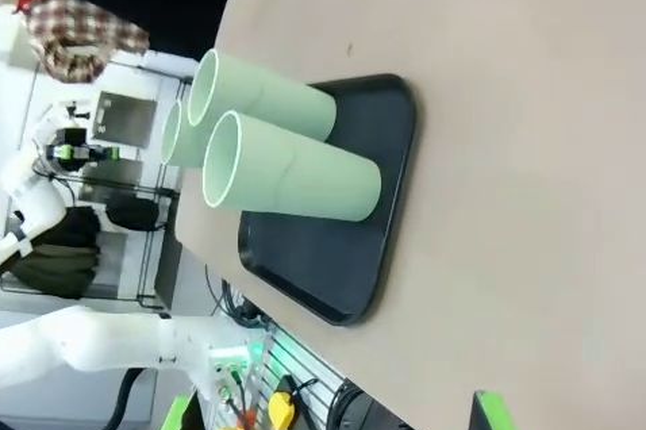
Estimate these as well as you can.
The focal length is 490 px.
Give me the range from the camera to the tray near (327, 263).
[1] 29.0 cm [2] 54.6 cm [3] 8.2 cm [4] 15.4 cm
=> 2
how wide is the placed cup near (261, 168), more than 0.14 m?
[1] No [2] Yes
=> 1
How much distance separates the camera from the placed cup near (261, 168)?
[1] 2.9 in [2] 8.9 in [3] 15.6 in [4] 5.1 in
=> 3
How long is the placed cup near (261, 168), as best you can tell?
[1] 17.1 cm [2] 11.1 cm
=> 1
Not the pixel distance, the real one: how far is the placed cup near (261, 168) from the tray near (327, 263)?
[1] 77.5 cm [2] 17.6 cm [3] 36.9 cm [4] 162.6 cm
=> 2
